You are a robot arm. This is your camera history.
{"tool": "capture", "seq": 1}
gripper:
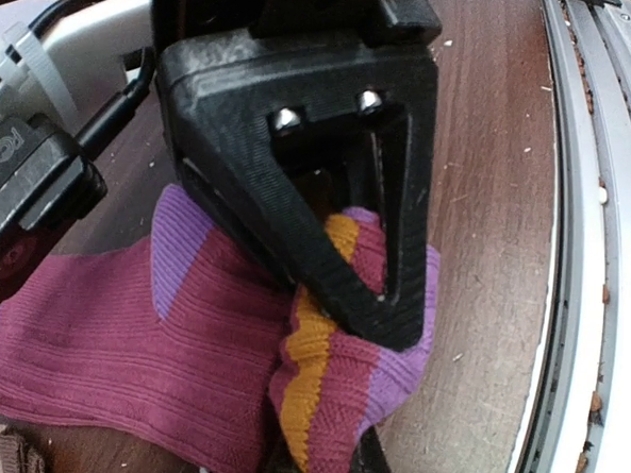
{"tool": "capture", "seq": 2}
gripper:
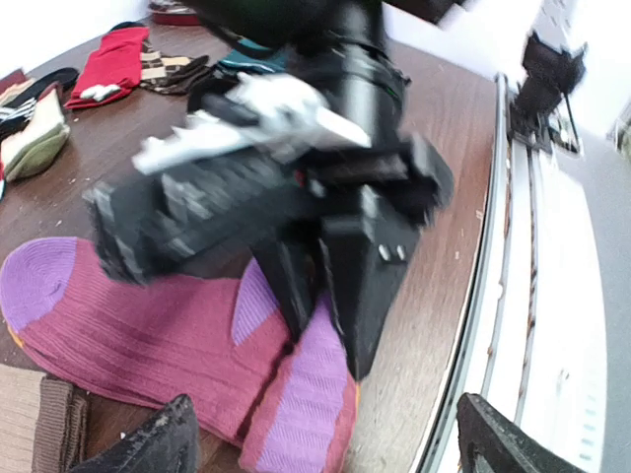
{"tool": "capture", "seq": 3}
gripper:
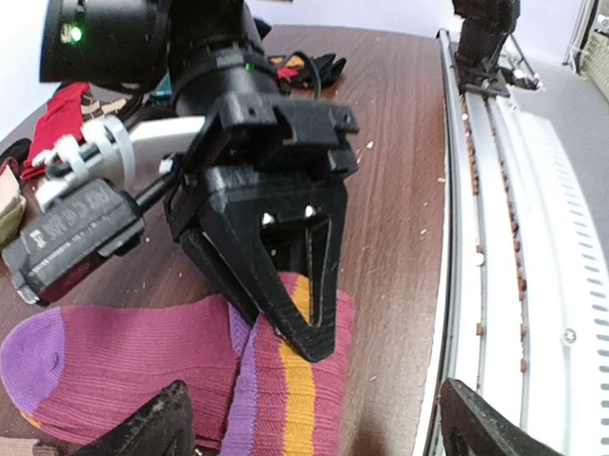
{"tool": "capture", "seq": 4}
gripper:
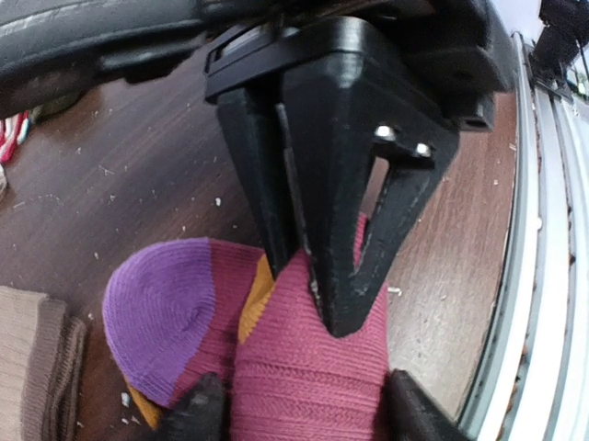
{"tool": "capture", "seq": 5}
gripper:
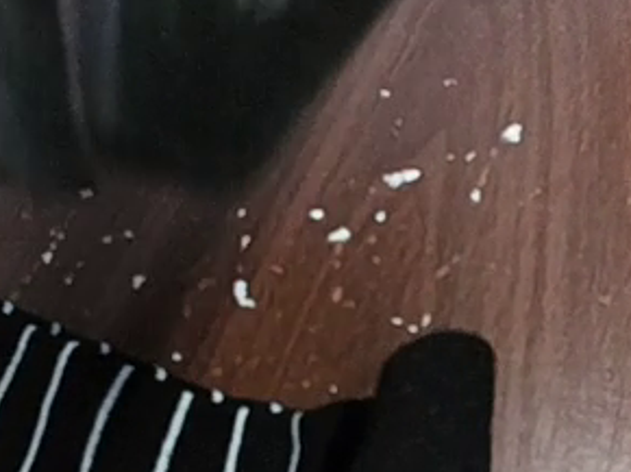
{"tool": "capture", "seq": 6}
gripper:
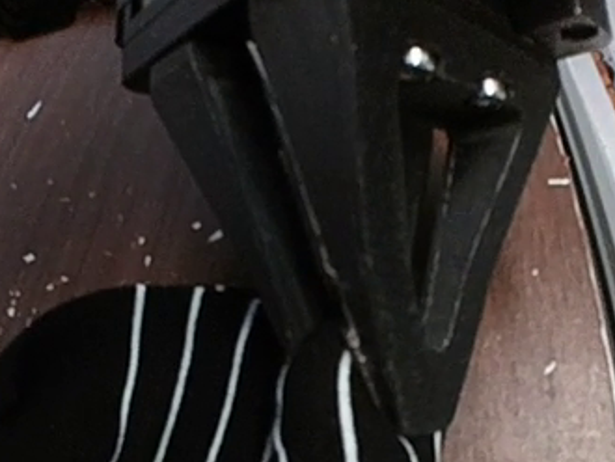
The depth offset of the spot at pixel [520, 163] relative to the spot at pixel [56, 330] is -2.7 cm.
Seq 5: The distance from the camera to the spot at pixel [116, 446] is 11.6 cm.
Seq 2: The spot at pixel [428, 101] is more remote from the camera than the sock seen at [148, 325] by 22.9 cm.
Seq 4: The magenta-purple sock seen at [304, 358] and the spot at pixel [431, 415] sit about 3.8 cm from each other.
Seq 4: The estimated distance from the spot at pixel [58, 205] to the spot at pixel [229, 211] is 12.0 cm.
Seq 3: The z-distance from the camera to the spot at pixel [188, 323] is 16.1 cm.
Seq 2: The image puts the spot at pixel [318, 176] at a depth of 12.5 cm.
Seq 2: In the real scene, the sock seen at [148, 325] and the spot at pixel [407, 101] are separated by 36.2 cm, point to point.
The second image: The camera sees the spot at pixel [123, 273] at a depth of 6.4 cm.
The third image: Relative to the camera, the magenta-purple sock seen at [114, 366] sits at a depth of 14.1 cm.
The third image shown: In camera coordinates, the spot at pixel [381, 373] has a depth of 14.9 cm.
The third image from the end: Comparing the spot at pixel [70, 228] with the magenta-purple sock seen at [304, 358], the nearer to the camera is the magenta-purple sock seen at [304, 358].
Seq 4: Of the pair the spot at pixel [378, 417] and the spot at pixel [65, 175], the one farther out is the spot at pixel [65, 175].
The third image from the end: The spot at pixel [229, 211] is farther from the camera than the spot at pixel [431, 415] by 9.6 cm.
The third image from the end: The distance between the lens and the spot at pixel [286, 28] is 6.7 cm.
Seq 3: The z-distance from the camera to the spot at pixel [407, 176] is 23.8 cm.
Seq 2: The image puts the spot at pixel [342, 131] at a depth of 10.7 cm.
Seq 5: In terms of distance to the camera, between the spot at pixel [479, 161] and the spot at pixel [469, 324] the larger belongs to the spot at pixel [479, 161].
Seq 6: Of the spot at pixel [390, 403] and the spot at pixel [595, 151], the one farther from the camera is the spot at pixel [595, 151].
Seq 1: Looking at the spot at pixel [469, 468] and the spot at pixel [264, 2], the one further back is the spot at pixel [469, 468].
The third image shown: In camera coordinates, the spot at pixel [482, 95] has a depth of 32.9 cm.
